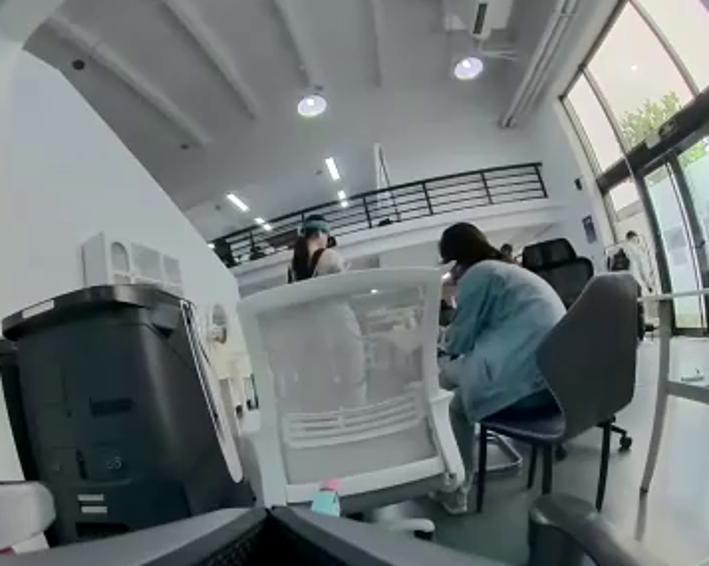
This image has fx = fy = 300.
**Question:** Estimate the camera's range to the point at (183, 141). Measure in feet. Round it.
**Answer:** 18 ft

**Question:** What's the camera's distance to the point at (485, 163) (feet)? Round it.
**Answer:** 19 ft

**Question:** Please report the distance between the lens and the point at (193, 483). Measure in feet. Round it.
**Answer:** 2 ft

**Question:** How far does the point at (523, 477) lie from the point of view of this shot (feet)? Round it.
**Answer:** 4 ft

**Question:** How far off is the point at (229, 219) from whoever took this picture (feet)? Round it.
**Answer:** 21 ft

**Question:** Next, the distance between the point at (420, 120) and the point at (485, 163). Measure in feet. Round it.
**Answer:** 5 ft

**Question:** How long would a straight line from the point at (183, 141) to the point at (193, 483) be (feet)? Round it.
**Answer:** 22 ft

